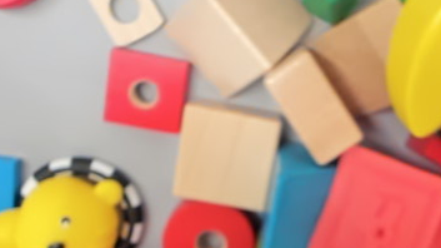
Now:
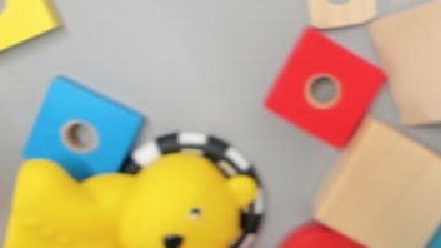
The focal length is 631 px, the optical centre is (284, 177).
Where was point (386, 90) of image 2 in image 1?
[198, 76]
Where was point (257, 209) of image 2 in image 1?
[135, 203]
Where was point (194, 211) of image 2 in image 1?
[64, 219]
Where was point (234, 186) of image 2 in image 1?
[99, 190]
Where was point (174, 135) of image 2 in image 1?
[46, 166]
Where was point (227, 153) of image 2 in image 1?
[92, 166]
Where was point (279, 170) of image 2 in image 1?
[142, 166]
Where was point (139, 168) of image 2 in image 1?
[23, 200]
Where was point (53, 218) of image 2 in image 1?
out of view
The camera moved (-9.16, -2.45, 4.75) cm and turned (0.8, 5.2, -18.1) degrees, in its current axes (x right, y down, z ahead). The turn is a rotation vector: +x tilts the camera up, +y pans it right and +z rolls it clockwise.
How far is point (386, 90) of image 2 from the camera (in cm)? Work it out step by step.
Same point in image 1: (198, 76)
Lens distortion: small
Without the rotation = (198, 76) rotated by (-0.8, -5.2, 18.1) degrees = (175, 53)
Shift in x = 175 - 386 = -211 px
Pixels from centre = 175 - 284 = -109 px
Depth = (focal length × move right - pixels from centre × move ahead) / shift = (631 × (-9.16) - (-109) × 4.75) / (-211) = (-5779.96 - (-517.75)) / (-211) = -5262.21 / (-211) = 24.9 cm
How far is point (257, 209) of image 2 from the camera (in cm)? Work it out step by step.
Same point in image 1: (135, 203)
Lens distortion: small
Without the rotation = (135, 203) rotated by (-0.8, -5.2, 18.1) degrees = (72, 154)
Shift in x = 72 - 257 = -185 px
Pixels from centre = 72 - 284 = -212 px
Depth = (focal length × move right - pixels from centre × move ahead) / shift = (631 × (-9.16) - (-212) × 4.75) / (-185) = (-5779.96 - (-1007)) / (-185) = -4772.96 / (-185) = 25.8 cm
